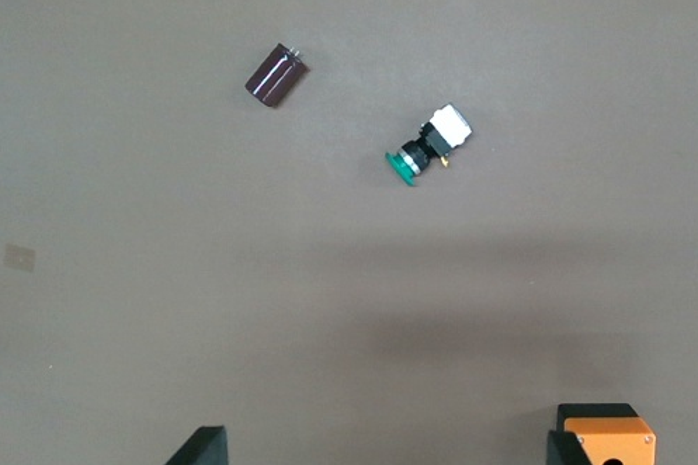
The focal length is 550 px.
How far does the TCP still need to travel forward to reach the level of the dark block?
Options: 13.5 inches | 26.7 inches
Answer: 13.5 inches
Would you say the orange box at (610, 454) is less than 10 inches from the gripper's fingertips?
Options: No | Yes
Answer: No
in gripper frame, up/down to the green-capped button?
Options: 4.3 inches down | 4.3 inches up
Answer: 4.3 inches up
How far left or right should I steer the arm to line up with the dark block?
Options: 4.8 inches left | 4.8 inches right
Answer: 4.8 inches left
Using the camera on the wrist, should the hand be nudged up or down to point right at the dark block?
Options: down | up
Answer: up
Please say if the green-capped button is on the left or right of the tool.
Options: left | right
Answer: right
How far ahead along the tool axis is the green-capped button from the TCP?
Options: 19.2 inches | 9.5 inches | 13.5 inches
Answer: 13.5 inches
